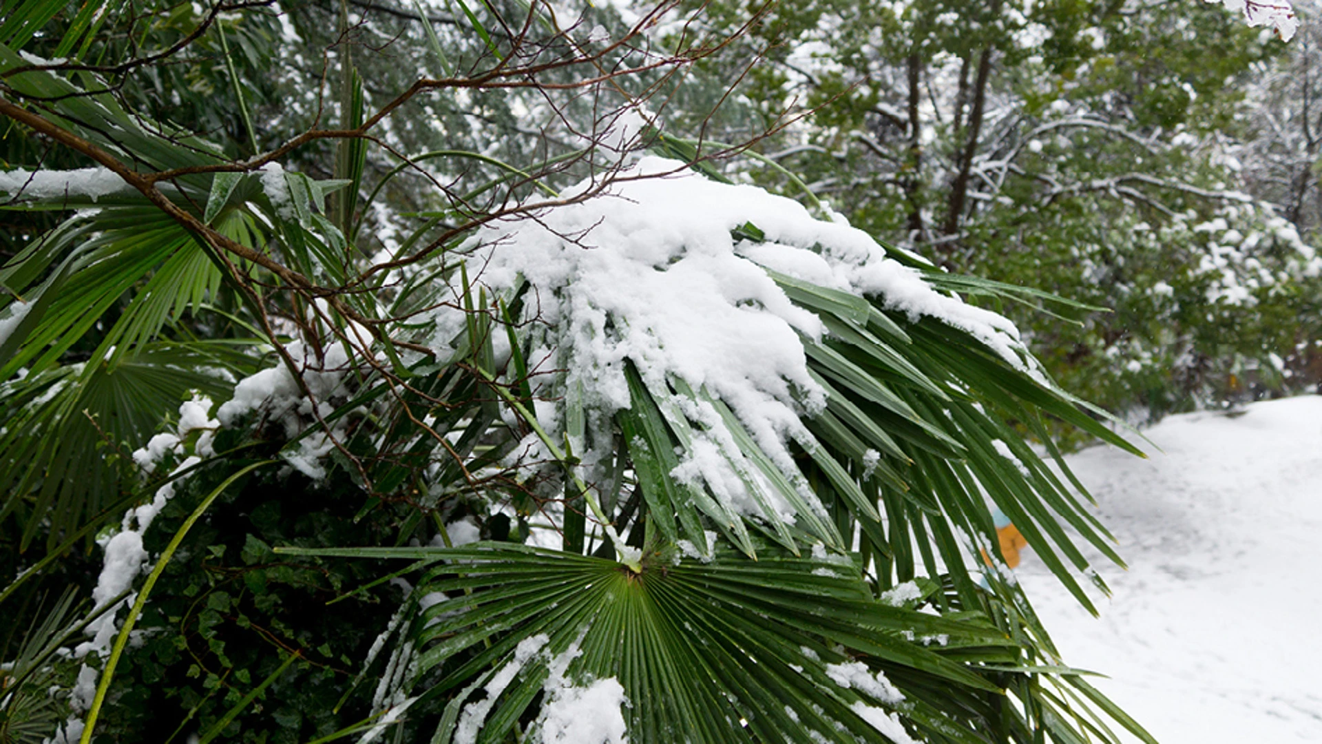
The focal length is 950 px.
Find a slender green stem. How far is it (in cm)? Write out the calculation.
Position in the image: (147, 592)
Opposite edges: (78, 743), (255, 462)
Apparent size = √((255 - 78)² + (743 - 462)²) = 332 px
Physical size ≈ 32.4 cm
Depth = focal length · physical size / apparent size = 950 · 32.4 / 332 = 92.7 cm
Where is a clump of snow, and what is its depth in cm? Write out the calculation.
Position in the image: (702, 310)
Opposite edges: (469, 246), (1035, 368)
Apparent size = √((1035 - 469)² + (368 - 246)²) = 579 px
Physical size ≈ 67.0 cm
Depth = focal length · physical size / apparent size = 950 · 67.0 / 579 = 109.9 cm
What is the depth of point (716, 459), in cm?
93.7
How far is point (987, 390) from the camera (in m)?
1.19
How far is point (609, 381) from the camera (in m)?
0.99
